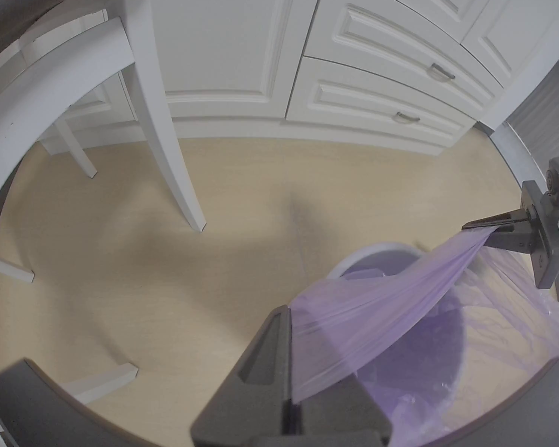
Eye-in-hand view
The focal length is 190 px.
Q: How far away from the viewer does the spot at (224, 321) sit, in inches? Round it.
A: 14 inches.
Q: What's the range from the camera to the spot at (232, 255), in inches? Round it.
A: 16 inches.
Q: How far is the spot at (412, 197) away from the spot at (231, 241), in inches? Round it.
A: 23 inches.
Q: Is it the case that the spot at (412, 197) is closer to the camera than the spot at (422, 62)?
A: No.
